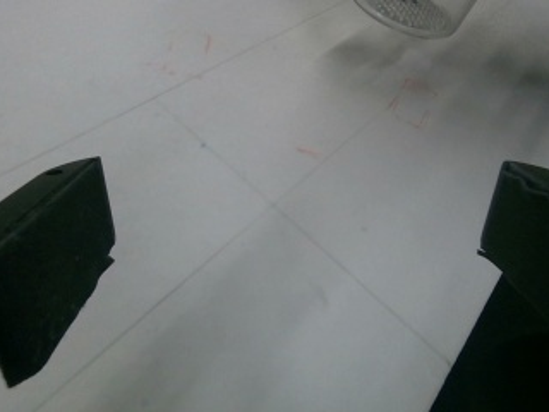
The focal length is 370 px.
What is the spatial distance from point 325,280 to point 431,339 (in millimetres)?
54

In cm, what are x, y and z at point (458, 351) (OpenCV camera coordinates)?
(8.3, 6.5, 16.7)

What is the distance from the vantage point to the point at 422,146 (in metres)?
0.232

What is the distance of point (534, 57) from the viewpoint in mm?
321

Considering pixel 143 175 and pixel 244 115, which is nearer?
pixel 143 175

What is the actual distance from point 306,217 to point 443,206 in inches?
3.26

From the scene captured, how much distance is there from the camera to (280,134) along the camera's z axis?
21.3 cm

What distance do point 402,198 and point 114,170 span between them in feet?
0.498

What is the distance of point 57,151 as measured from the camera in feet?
0.585

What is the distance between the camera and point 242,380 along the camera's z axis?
0.469 ft

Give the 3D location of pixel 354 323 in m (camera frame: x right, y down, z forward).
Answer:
(0.035, 0.052, 0.164)

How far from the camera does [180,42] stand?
9.36 inches

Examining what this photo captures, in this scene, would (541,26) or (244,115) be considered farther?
(541,26)

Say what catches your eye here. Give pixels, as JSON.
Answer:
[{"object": "jar", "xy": [416, 16]}]

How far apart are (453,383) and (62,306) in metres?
0.158

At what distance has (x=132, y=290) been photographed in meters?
0.152

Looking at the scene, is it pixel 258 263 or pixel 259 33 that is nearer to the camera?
pixel 258 263

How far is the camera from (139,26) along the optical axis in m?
0.238
